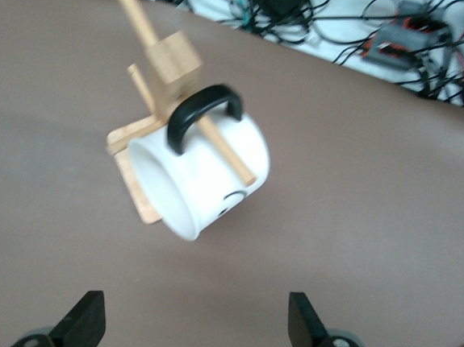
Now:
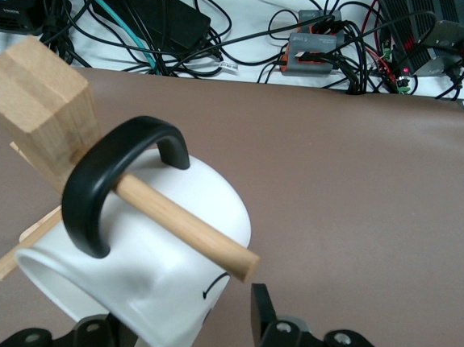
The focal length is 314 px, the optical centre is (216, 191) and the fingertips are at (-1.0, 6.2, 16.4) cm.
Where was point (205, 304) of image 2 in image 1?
[223, 203]
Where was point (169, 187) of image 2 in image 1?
[224, 129]
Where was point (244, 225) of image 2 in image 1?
[263, 166]
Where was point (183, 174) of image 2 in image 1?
[235, 123]
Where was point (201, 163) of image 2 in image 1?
[250, 120]
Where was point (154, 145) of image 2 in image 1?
[226, 102]
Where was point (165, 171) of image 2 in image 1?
[225, 118]
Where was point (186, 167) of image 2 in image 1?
[238, 122]
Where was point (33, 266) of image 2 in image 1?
[138, 150]
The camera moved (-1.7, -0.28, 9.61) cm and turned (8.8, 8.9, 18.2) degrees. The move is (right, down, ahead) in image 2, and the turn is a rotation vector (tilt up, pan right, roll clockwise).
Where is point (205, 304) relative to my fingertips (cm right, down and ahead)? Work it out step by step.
Match in image 1: (223, 203)
Lens distortion: small
Corrected for the turn = (223, 203) rotated by (-8.8, -8.9, -18.2) degrees = (186, 256)
Parallax in y = 256 - 304 = -48 px
Pixels from centre = 256 - 191 = 65 px
Depth = (focal length · move down - pixels from centre · move ahead) / parallax = (314 · (-0.28) - 65 · 9.61) / (-48) = (-87.92 - 624.65) / (-48) = -712.57 / (-48) = 14.8 cm
Right of the camera = (x - centre x) · depth / focal length = (205 - 216) · 14.8 / 314 = -0.5 cm
Down from the camera = (y - centre y) · depth / focal length = (304 - 191) · 14.8 / 314 = 5.3 cm
From the fingertips = (right, down, depth) - fingertips = (-0.5, 5.3, 14.8) - (-1.0, 6.2, 16.4) = (0.5, -0.9, -1.6) cm
Would the fingertips close on that exact spot? yes
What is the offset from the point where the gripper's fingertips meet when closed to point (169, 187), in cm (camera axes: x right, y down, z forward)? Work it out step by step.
Match in image 1: (224, 129)
Lens distortion: small
Corrected for the turn = (224, 129) rotated by (-8.8, -8.9, -18.2) degrees = (164, 185)
Parallax in x = 164 - 169 = -5 px, too small to triangulate
Depth by eye ≈ 14.5 cm
Right of the camera = (x - centre x) · depth / focal length = (169 - 216) · 14.5 / 314 = -2.2 cm
Down from the camera = (y - centre y) · depth / focal length = (187 - 191) · 14.5 / 314 = -0.2 cm
From the fingertips = (right, down, depth) - fingertips = (-2.2, -0.2, 14.5) - (-1.0, 6.2, 16.4) = (-1.2, -6.4, -1.9) cm
Would the fingertips close on that exact spot? no
